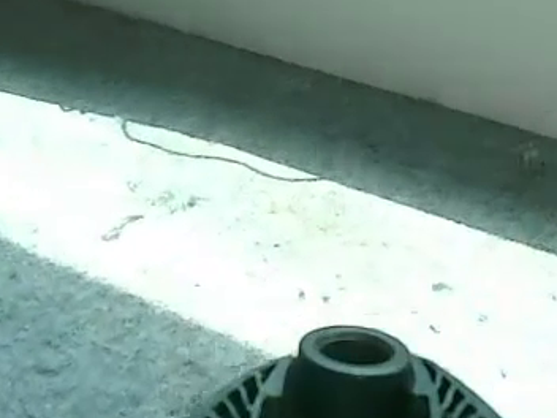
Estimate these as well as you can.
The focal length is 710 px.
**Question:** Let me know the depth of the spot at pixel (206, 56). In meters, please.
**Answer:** Roughly 0.583 m

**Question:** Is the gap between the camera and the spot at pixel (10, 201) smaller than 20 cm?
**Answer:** Nope

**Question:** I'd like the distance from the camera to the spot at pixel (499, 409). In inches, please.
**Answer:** Roughly 12.6 in

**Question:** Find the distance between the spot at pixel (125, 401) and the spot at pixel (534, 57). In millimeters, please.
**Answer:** Roughly 330 mm

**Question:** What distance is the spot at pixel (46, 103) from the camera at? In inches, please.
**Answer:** Roughly 21.0 in

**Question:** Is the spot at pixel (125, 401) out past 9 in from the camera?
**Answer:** Yep

